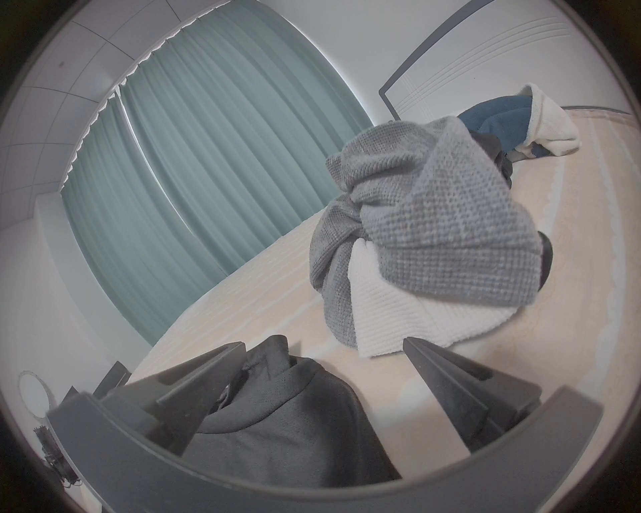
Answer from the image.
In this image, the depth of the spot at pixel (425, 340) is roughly 75mm.
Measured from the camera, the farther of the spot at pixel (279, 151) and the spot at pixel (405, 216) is the spot at pixel (279, 151).
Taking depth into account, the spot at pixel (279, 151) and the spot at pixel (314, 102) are 493mm apart.
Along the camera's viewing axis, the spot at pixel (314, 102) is 1061mm out.
